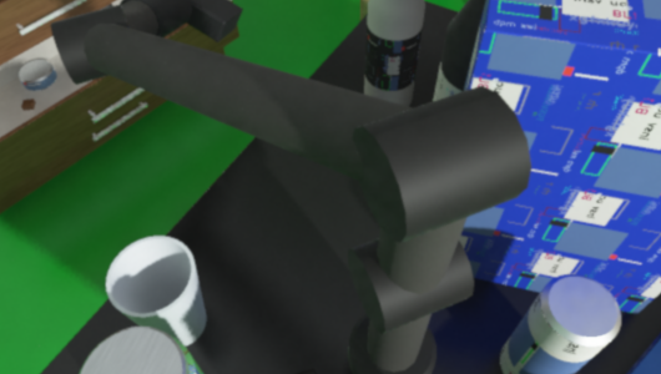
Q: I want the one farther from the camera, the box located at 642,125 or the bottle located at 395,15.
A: The bottle
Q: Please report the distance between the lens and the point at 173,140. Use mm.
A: ~1455 millimeters
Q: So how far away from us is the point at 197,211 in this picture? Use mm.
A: ~600 millimeters
